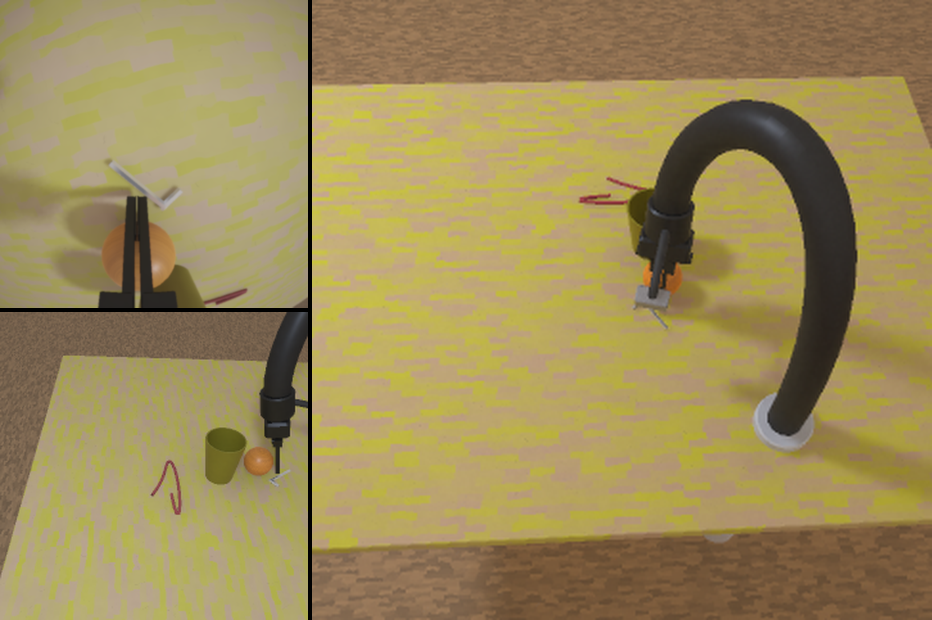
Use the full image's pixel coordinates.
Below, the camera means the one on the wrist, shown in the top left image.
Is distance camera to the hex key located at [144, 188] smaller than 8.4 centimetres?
no
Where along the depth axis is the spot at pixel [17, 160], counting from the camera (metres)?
0.152 metres
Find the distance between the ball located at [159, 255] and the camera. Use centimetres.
12.3 centimetres
